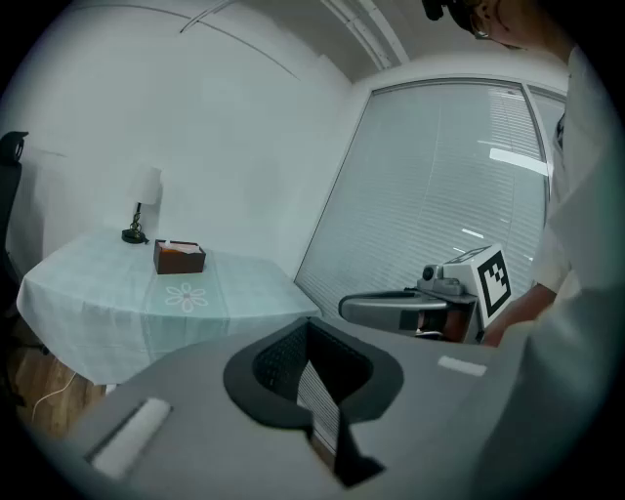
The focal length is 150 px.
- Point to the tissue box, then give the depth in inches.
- <180, 257>, 18.7 in
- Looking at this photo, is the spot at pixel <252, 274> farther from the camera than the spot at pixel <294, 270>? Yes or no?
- No
